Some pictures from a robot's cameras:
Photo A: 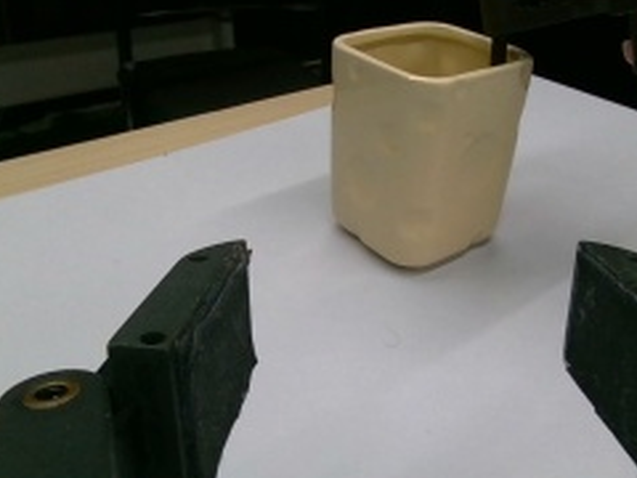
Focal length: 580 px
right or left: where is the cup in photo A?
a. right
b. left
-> a. right
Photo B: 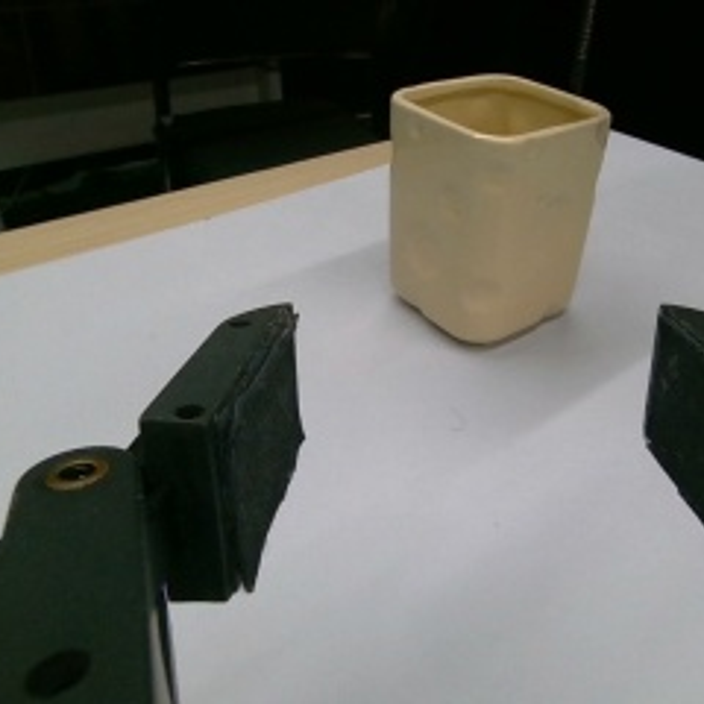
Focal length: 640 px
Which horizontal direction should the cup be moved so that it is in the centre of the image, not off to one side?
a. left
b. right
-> a. left
